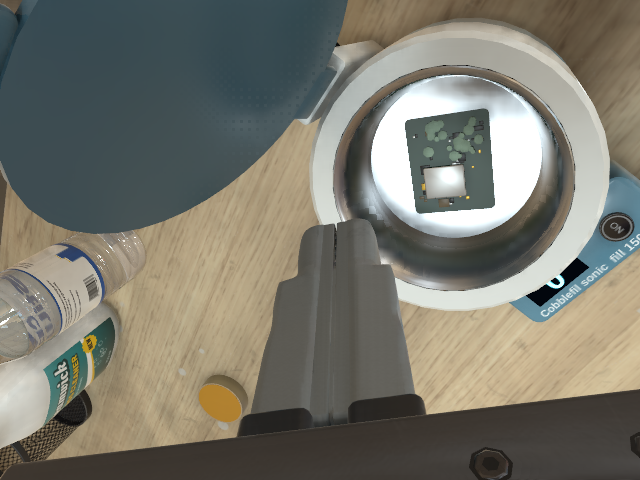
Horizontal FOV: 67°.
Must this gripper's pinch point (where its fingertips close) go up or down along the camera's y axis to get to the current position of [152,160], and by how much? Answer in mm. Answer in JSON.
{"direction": "up", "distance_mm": 37}

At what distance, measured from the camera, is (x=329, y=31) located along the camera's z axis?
206 mm

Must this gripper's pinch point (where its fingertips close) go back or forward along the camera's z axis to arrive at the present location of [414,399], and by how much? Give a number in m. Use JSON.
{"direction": "back", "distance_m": 0.076}

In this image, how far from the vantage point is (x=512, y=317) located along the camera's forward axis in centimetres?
37.9

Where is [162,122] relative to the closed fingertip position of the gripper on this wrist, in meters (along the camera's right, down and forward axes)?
(-0.063, -0.048, 0.017)

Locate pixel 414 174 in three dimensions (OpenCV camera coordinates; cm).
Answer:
(5.9, -4.1, 30.1)

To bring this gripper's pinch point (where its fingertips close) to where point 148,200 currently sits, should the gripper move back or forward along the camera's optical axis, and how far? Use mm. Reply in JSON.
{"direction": "forward", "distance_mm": 48}

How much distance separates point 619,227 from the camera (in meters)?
0.28

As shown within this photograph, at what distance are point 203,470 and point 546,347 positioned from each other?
1.231ft

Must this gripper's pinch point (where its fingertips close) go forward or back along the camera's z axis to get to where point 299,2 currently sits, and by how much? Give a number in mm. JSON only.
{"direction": "forward", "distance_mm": 24}

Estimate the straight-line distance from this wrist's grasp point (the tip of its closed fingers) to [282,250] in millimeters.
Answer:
271

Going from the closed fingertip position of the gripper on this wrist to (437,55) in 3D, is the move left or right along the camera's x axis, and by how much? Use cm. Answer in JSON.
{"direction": "right", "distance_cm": 4.7}

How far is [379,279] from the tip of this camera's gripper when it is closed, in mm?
41

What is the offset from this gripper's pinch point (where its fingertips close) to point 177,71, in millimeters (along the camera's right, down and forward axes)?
(-54, -61, 4)

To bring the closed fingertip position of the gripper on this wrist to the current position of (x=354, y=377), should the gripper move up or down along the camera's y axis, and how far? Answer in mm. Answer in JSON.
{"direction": "down", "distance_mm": 18}

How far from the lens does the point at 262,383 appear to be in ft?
0.30

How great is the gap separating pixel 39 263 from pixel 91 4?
31.7 centimetres

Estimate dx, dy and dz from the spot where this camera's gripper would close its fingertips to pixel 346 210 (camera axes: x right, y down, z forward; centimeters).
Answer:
(0.7, -2.3, 12.1)

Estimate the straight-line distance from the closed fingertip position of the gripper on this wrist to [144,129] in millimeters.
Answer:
82

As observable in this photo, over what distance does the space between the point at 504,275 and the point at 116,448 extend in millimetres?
569
